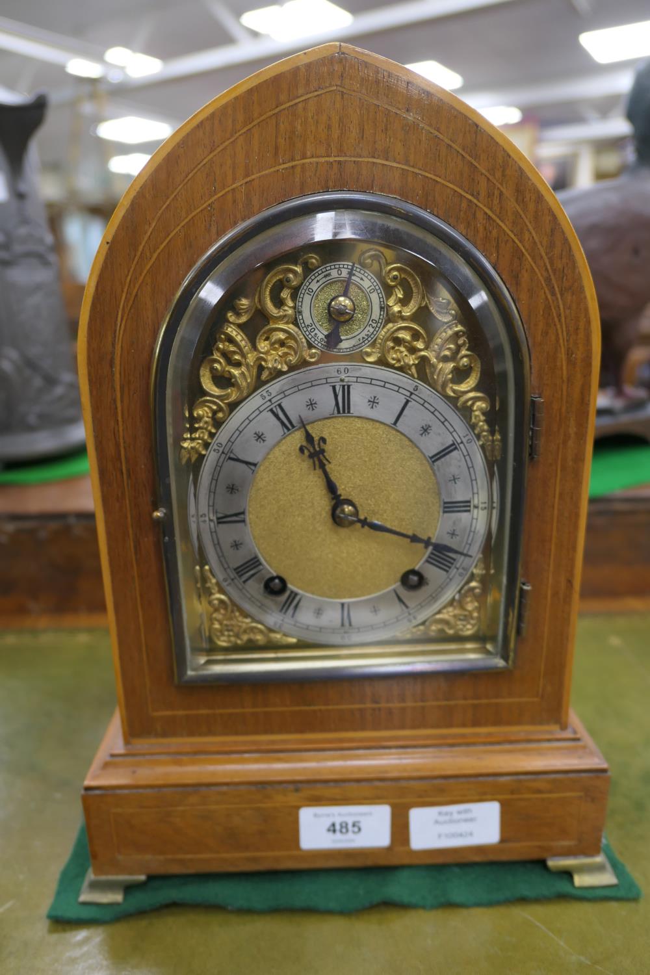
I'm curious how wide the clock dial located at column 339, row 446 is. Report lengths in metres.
roughly 0.164 metres

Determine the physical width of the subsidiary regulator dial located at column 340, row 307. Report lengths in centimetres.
Around 4.0 centimetres across.

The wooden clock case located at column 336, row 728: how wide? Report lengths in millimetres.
Just about 224 millimetres.

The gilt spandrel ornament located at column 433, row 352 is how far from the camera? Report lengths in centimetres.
It's roughly 40.5 centimetres from the lens.

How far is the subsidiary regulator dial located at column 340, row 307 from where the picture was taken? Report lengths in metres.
That's 0.395 metres.

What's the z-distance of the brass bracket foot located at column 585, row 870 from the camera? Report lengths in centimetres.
Roughly 45.2 centimetres.

